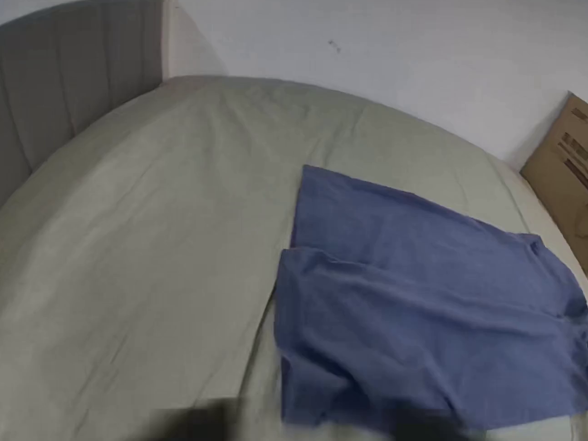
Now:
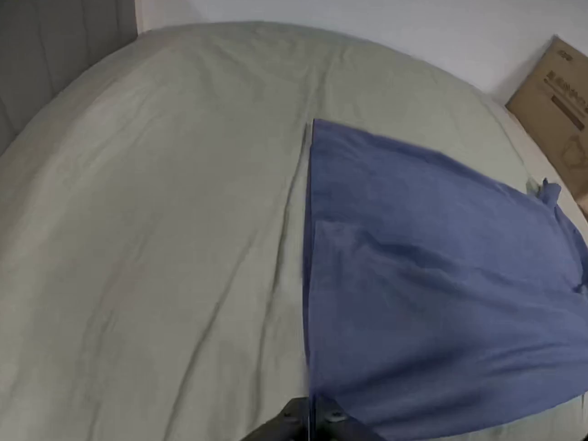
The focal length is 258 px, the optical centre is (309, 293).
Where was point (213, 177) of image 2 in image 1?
[199, 291]
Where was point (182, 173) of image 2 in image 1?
[168, 279]
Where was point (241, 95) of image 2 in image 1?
[245, 178]
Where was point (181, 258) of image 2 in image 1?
[158, 386]
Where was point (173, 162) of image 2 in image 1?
[161, 263]
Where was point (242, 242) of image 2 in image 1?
[219, 377]
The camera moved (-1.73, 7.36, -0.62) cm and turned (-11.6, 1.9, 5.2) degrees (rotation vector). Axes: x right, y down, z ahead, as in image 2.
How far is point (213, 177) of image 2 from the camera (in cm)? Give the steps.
Same point in image 1: (199, 291)
Lens distortion: too large to triangulate
Depth by eye ~ 21.8 cm
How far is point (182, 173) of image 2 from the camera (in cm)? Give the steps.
Same point in image 1: (168, 279)
Lens distortion: too large to triangulate
Depth by eye ~ 21.4 cm
